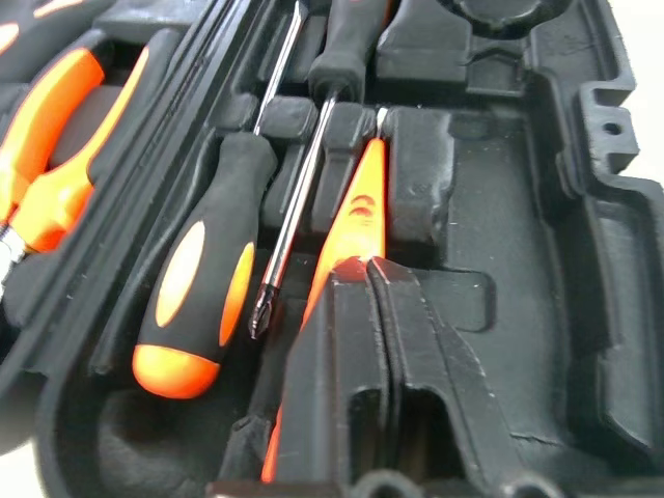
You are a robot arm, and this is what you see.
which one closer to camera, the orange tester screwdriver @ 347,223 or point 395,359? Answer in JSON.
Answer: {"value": "point 395,359"}
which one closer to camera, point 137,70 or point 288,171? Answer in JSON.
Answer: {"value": "point 288,171"}
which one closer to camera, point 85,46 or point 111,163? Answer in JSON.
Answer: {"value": "point 111,163"}
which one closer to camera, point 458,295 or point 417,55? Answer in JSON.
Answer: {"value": "point 458,295"}
